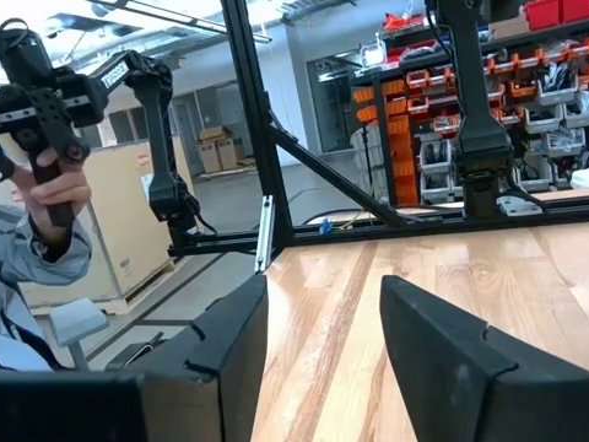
The surface at <211, 327> is how far from the camera? Use a full sentence. The estimated depth of the surface at <211, 327> from the camera is 0.07 m.
Which sits closer to the camera, the surface at <492, 84> or the surface at <319, 53>, in this frame? Use a full sentence. Checking the surface at <492, 84> against the surface at <319, 53>, the one with less depth is the surface at <492, 84>.
Based on this photo, what's the distance between the surface at <493, 356> and the surface at <319, 53>? Use a full sentence. The real-world distance between the surface at <493, 356> and the surface at <319, 53> is approximately 5.00 m.
For this image, determine the depth of the surface at <297, 79>. Use a full sentence. From the viewpoint of this photo, the surface at <297, 79> is 4.69 m away.
How far is the surface at <297, 79> away from the surface at <389, 70>? Reply in plain English. Straight-line distance, the surface at <297, 79> to the surface at <389, 70>: 2.36 m.
Which object has the greater depth, the surface at <493, 356> or the surface at <389, 70>? Use a full sentence. When the surface at <493, 356> and the surface at <389, 70> are compared by camera distance, the farther is the surface at <389, 70>.
Give the depth of the surface at <303, 91> relative to the camera. Use a full sentence. In camera coordinates, the surface at <303, 91> has a depth of 4.71 m.
